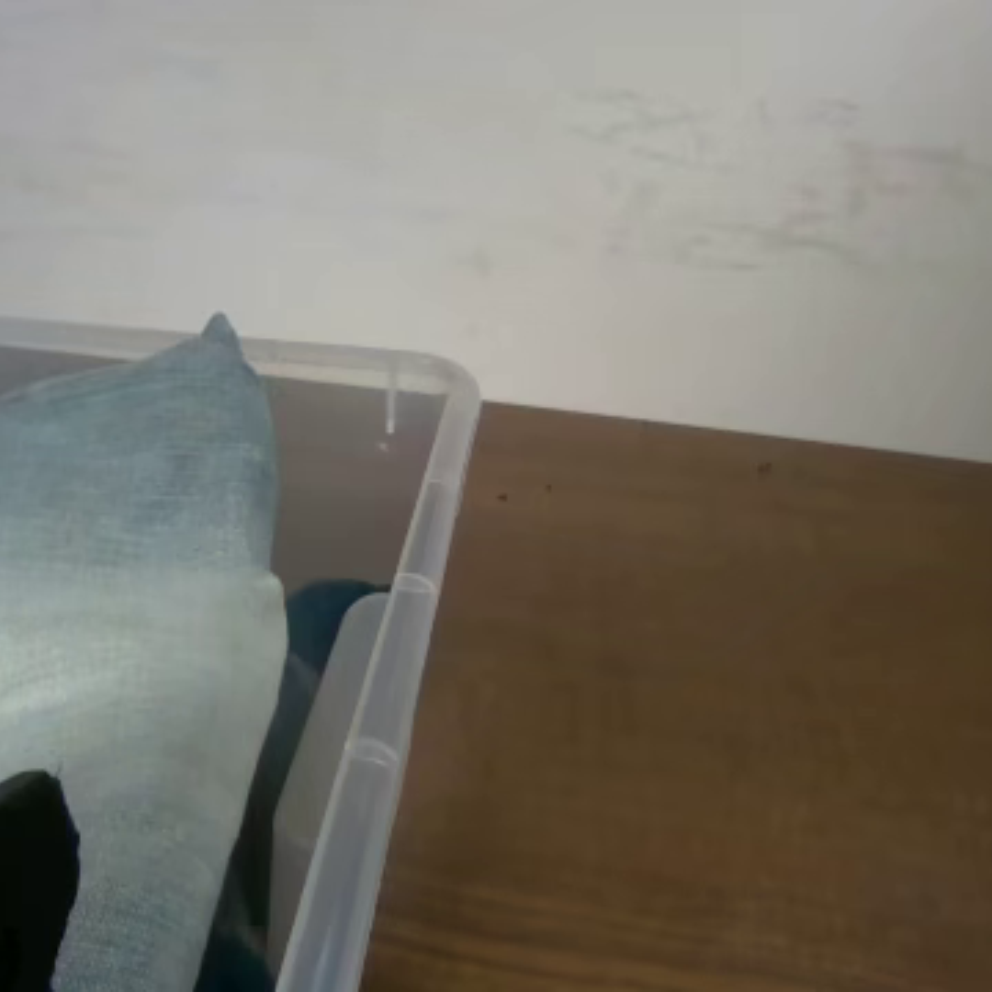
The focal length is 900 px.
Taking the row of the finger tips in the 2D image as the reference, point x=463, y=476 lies above it.
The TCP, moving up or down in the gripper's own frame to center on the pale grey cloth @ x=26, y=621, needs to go 4.3 centimetres down.
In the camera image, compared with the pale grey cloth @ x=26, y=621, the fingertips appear lower.
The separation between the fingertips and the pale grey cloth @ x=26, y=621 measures 15.8 centimetres.
